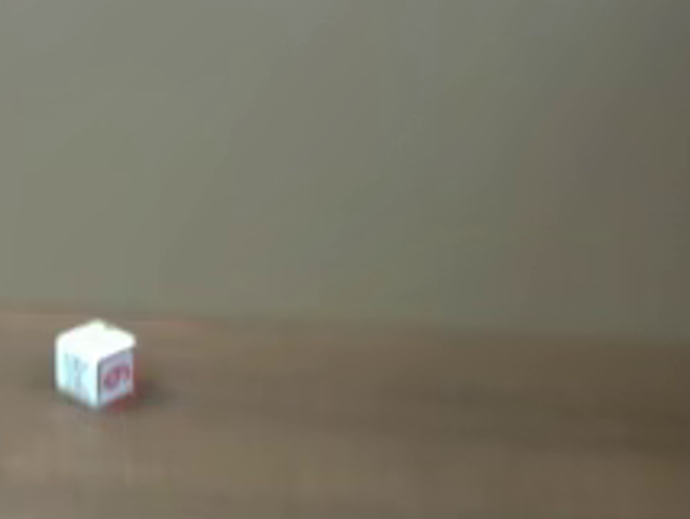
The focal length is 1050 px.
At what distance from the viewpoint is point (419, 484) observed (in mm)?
484

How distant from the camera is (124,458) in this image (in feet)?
1.56

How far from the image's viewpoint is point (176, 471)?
472 millimetres

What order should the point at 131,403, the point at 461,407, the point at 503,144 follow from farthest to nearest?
the point at 503,144 → the point at 461,407 → the point at 131,403

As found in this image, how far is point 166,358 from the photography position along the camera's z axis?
1.898 feet

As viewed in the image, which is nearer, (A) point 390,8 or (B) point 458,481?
(B) point 458,481

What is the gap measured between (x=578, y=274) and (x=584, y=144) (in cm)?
8.0

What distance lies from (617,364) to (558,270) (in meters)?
0.07

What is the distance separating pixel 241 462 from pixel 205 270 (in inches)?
6.94

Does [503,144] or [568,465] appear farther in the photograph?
[503,144]

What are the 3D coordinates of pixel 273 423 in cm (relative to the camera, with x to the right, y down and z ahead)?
(-3.7, 8.3, 52.5)

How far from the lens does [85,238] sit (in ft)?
2.03

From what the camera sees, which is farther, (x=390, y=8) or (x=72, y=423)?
(x=390, y=8)

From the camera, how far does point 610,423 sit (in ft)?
1.85

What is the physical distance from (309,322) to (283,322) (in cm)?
1.6

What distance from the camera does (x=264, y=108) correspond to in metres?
0.60

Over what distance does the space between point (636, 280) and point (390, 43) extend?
0.693 ft

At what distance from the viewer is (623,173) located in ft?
2.10

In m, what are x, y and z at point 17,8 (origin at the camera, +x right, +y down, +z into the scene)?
(-0.179, -0.137, 0.568)

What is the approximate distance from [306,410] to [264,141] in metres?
0.16

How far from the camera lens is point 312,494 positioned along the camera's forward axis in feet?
1.53

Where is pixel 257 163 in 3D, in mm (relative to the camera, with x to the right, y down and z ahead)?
(-52, -54, 614)

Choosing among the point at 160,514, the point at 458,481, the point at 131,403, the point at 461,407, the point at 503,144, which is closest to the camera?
the point at 160,514
